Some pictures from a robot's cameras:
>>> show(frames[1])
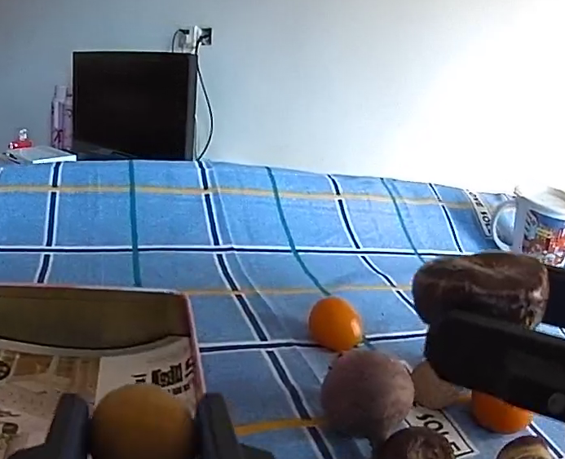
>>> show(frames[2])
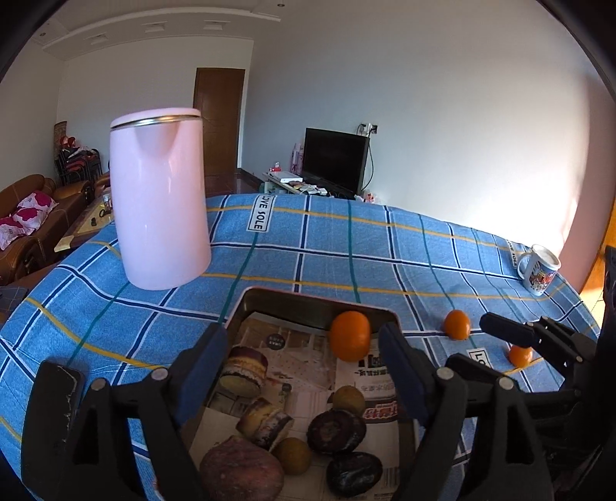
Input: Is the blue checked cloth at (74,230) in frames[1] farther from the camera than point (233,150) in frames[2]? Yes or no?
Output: No
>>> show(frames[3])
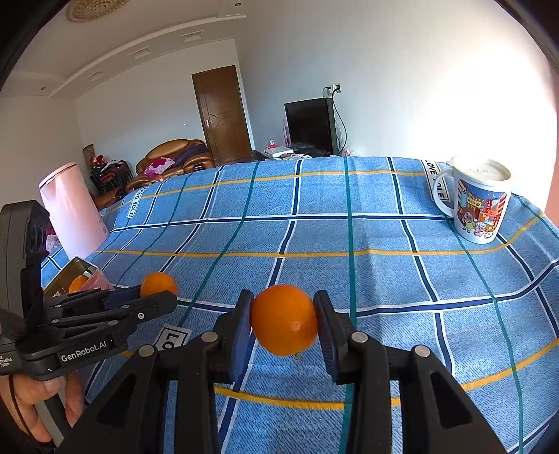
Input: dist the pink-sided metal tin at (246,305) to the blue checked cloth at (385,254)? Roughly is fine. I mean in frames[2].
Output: 26 cm
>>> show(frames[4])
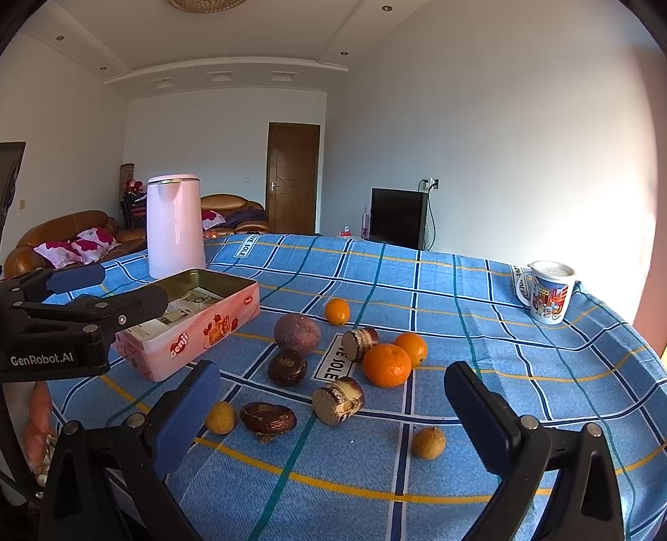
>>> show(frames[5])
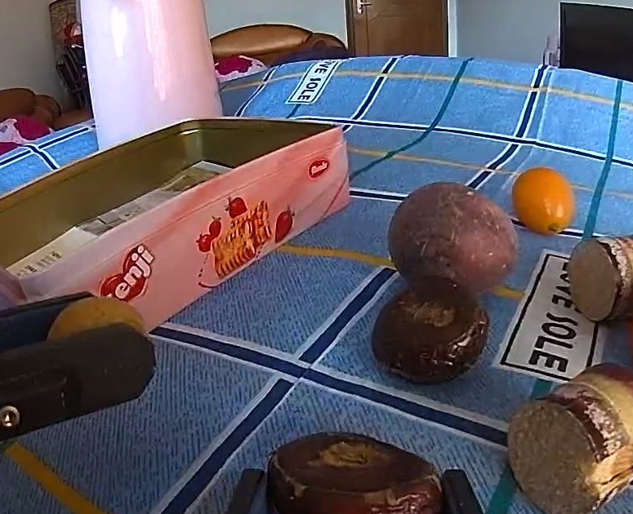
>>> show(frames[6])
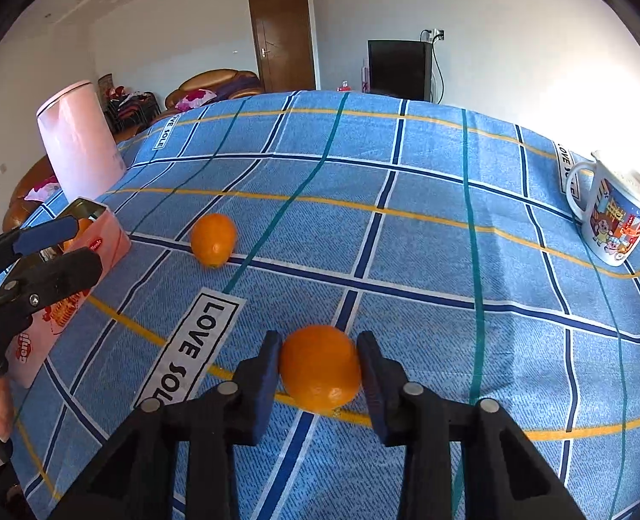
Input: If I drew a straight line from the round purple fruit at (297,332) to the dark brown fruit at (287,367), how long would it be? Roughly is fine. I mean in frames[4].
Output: 4 cm
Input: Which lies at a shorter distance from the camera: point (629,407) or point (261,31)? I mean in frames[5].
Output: Point (629,407)
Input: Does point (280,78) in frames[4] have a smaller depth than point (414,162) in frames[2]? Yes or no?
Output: No
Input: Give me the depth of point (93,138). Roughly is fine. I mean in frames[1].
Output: 207 cm
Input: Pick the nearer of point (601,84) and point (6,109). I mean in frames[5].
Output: Point (601,84)
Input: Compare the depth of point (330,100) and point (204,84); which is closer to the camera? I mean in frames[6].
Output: Point (330,100)
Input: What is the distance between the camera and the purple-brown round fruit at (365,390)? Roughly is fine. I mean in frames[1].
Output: 24 cm
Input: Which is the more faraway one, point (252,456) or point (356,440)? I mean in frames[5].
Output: Point (252,456)
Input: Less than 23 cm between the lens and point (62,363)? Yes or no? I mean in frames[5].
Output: Yes
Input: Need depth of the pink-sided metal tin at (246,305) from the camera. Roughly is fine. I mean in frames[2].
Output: 23 cm
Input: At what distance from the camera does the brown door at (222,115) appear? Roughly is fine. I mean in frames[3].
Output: 367 cm
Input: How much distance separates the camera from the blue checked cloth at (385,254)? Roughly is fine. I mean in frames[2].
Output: 38 cm
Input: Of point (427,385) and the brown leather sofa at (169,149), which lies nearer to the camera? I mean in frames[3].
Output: Point (427,385)
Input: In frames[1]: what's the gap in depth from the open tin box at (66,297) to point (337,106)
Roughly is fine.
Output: 130 cm
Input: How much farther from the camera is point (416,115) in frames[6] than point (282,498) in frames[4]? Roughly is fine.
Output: 14 cm
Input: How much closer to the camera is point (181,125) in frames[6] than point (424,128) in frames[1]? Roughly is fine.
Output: 105 cm
